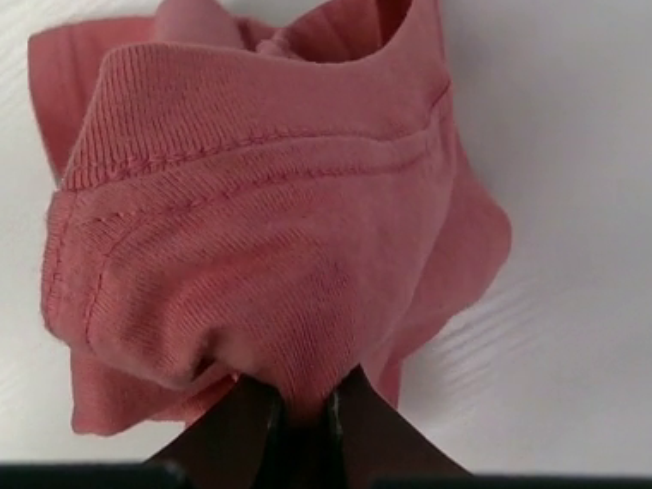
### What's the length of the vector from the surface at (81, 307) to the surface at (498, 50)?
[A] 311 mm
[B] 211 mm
B

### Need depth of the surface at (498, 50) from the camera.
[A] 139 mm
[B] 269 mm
B

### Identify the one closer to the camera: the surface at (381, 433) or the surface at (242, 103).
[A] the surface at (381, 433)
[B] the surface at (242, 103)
A

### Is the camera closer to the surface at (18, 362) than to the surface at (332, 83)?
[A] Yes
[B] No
B

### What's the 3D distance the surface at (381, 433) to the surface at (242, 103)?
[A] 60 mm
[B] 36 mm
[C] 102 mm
A

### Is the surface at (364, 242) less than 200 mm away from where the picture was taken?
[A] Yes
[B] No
A

